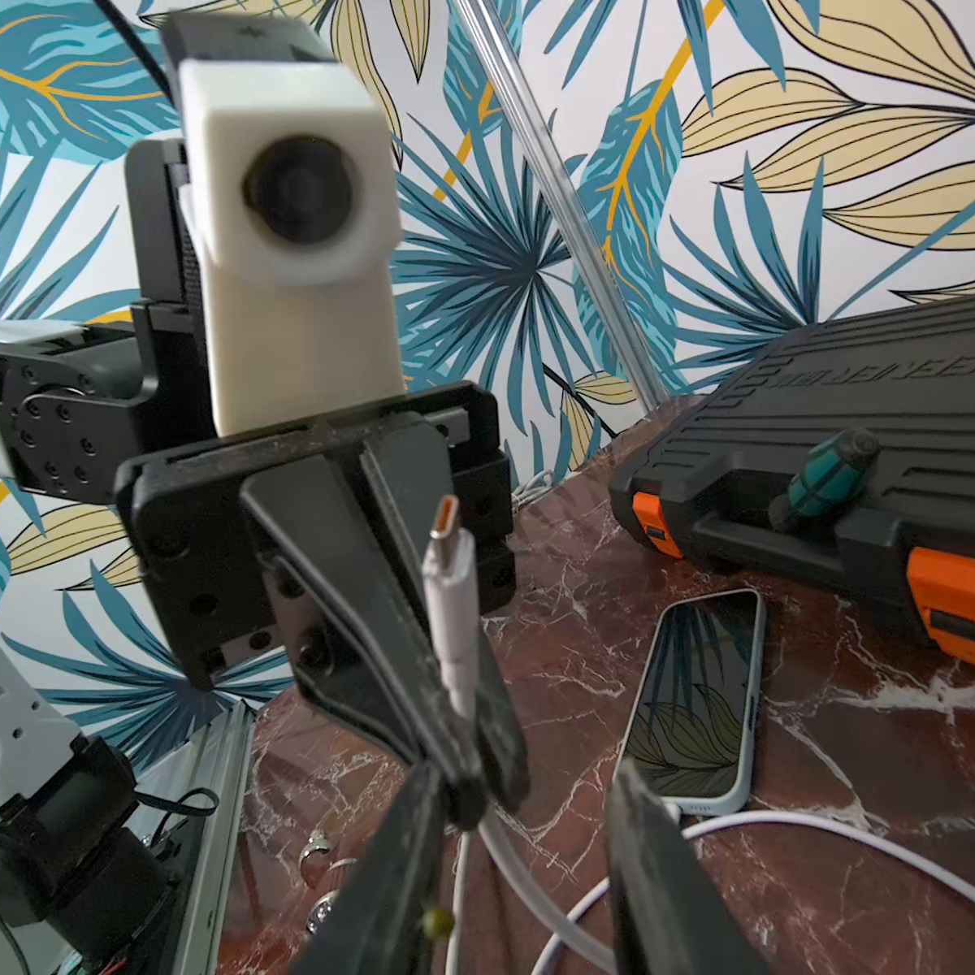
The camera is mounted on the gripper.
The TCP must translate sideways to align with the teal-handled screwdriver, by 15.6 cm right.
Measured from the fingertips, the phone is 26.0 cm away.
The remaining forward travel before the fingers are even with the teal-handled screwdriver is 19.0 cm.
